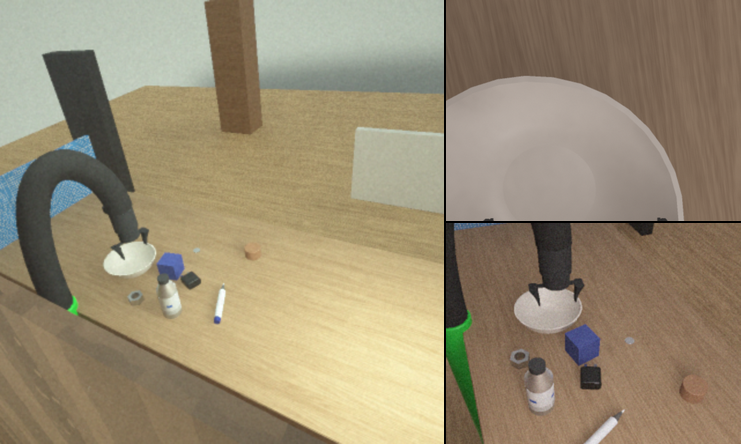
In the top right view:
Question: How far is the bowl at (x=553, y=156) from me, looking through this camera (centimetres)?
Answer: 17.6

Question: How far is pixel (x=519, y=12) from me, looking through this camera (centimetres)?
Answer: 16.8

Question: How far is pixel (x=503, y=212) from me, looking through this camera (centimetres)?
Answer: 18.0

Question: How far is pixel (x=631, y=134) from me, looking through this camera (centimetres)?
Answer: 14.3

